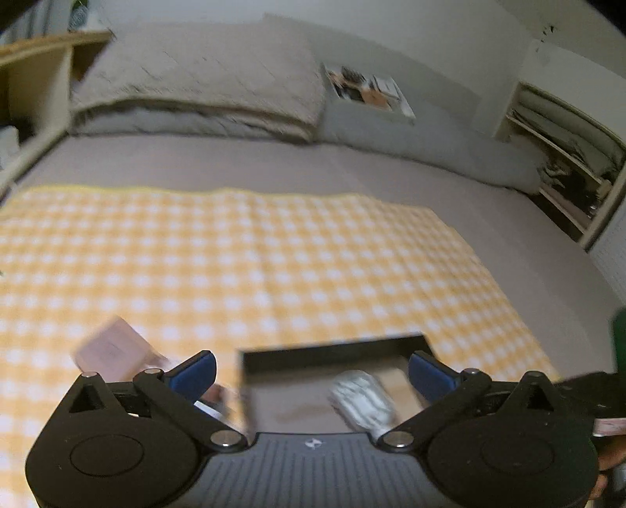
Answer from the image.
Q1. Measure the straight-line distance from the pillow at (196, 82) to the pink box at (112, 348). Use a full sentence.
A1. The pillow at (196, 82) and the pink box at (112, 348) sit about 670 mm from each other.

Q2. does the camera sit more than 900 mm from the pillow at (196, 82)
A2. No

Q3. Distance of pixel (222, 213) from camera < 700 mm?
A3. Yes

Q4. How far off is pixel (169, 350) from the black box at (333, 352)? Use a full sentence.
A4. Going straight from the black box at (333, 352) to pixel (169, 350) covers 172 mm.

Q5. From pixel (516, 391), how far is pixel (459, 403)? Use a full sentence.
A5. A string stretched from pixel (516, 391) to pixel (459, 403) would measure 21 mm.

Q6. Need depth of the pink box at (112, 348) from the camera. Use a full sentence.
A6. The camera is separated from the pink box at (112, 348) by 237 mm.

